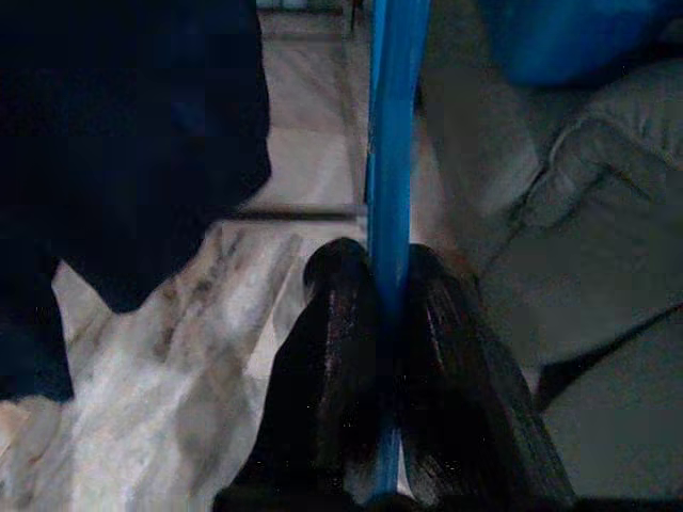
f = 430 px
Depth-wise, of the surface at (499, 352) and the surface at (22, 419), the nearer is the surface at (499, 352).
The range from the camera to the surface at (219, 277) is 843 millimeters.
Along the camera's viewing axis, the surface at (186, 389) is 737 millimeters out.
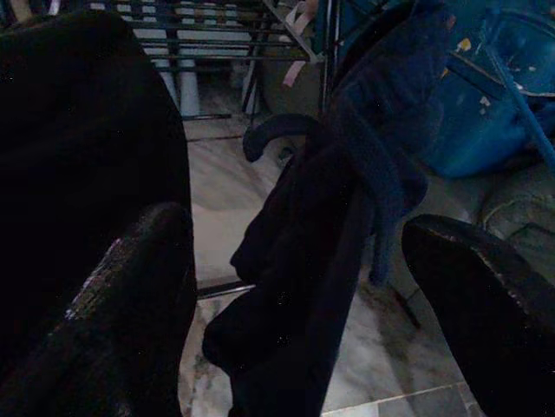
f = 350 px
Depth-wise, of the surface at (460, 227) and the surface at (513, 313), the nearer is the surface at (513, 313).
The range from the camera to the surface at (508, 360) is 63 millimeters.
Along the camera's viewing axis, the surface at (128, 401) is 63 millimeters out.
